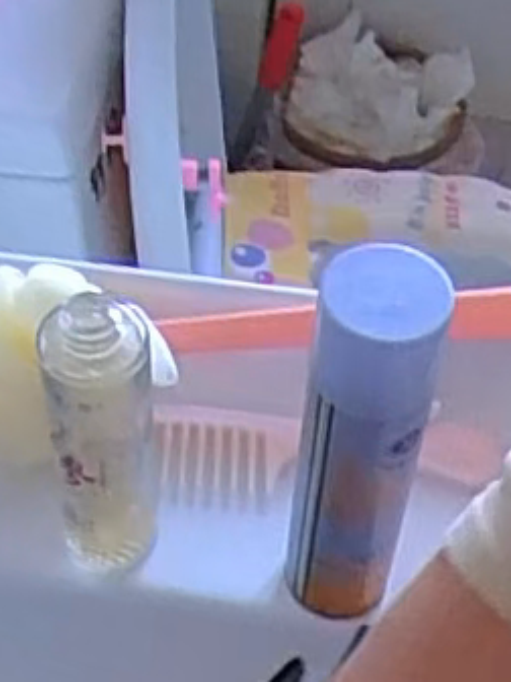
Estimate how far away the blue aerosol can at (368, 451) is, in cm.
45.7
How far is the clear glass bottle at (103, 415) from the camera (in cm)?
49.6
